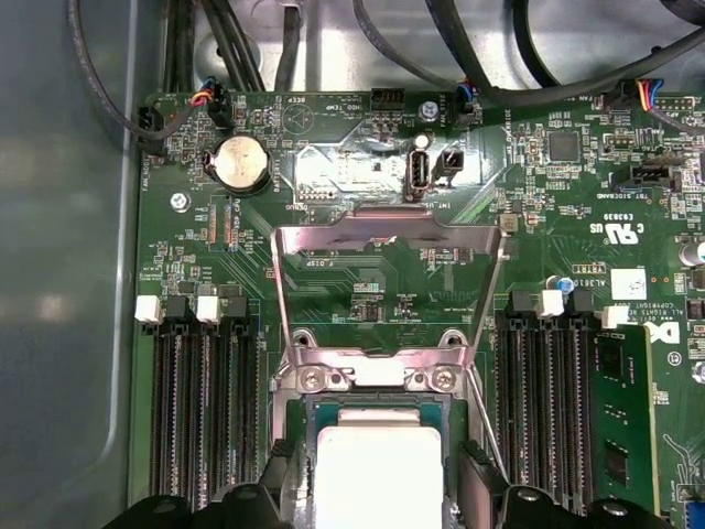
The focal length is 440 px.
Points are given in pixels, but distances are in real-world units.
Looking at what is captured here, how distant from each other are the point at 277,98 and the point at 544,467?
0.554ft

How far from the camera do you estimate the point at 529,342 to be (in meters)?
0.156

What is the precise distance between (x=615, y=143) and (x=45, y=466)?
0.218 meters

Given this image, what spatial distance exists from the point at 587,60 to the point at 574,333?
0.385 feet

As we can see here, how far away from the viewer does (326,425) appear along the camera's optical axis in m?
0.152

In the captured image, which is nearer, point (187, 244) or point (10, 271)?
point (10, 271)

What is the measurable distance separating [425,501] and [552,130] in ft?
0.474

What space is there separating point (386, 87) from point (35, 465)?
0.176 metres

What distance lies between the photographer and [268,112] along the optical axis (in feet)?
0.552

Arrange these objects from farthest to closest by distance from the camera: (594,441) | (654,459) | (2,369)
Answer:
(594,441) → (654,459) → (2,369)

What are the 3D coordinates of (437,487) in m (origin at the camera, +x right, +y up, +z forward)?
(0.029, -0.073, 0.146)

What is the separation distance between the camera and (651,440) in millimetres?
125

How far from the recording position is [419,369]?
0.153 meters

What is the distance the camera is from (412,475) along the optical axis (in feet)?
0.485

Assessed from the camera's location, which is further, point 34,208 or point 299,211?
point 299,211

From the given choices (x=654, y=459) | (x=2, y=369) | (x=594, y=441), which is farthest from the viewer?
(x=594, y=441)

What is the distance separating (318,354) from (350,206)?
56 millimetres

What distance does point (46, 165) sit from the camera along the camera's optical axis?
120 millimetres

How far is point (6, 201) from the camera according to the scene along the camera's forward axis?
0.106 meters

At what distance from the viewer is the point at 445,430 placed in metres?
0.153

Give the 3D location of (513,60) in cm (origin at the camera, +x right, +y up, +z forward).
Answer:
(6.8, 8.9, 18.3)

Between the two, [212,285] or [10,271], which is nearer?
[10,271]

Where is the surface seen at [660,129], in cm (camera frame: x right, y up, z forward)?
(11.9, 5.5, 16.7)
